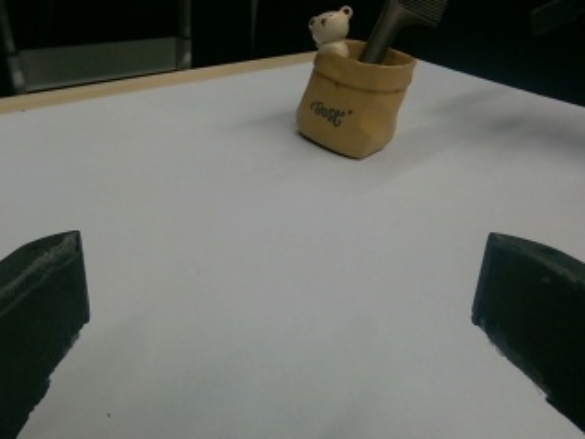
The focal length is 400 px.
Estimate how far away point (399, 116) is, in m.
0.433
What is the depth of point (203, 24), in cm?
188.8
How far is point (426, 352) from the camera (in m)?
0.185
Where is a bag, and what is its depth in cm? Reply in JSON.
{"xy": [353, 94], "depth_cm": 30.3}
